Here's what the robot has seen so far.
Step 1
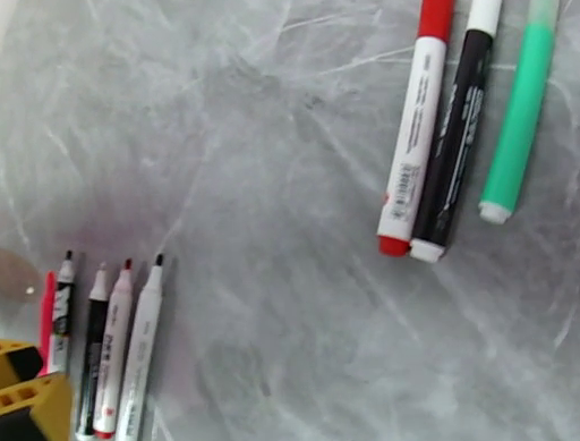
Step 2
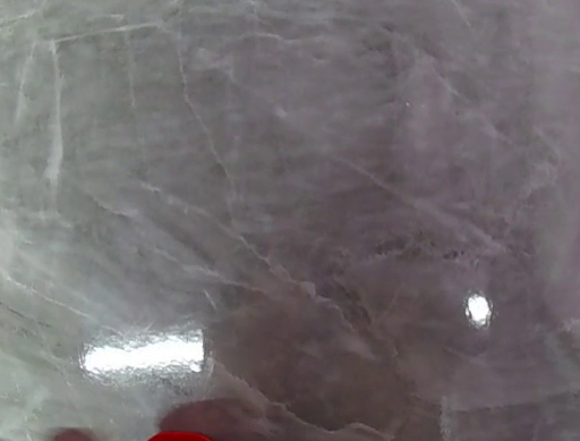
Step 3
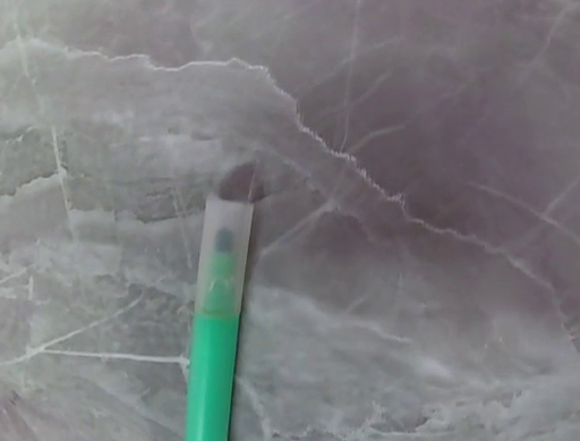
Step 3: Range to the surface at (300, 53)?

15.1 cm

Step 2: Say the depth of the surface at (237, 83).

7.5 cm

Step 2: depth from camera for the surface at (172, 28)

7.3 cm

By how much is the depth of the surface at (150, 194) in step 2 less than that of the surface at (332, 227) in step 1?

16.3 cm

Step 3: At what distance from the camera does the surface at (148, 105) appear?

17.0 cm

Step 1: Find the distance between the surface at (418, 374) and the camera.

20.6 cm

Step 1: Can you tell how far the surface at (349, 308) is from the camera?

23.1 cm

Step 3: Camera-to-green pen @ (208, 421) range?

15.0 cm

